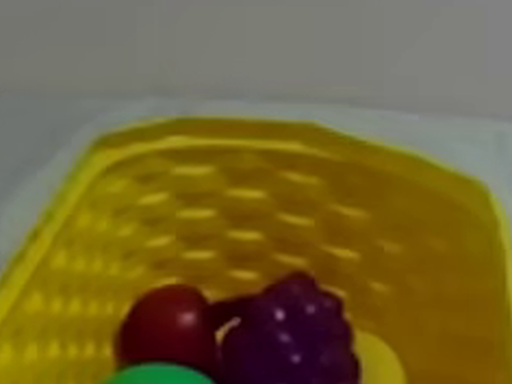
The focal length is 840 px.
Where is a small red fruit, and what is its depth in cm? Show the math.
Pixel: (168, 330)
Edges: (121, 322), (214, 331)
Apparent size = sqrt((214 - 121)^2 + (331 - 322)^2) = 93 px
Real size ≈ 4.2 cm
Depth = focal length * real size / apparent size = 840 * 4.2 / 93 = 37.9 cm
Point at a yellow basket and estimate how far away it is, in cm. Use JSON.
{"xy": [213, 202], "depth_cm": 40.4}
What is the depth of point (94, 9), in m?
0.64
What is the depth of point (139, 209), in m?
0.39
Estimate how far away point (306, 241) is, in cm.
41.2
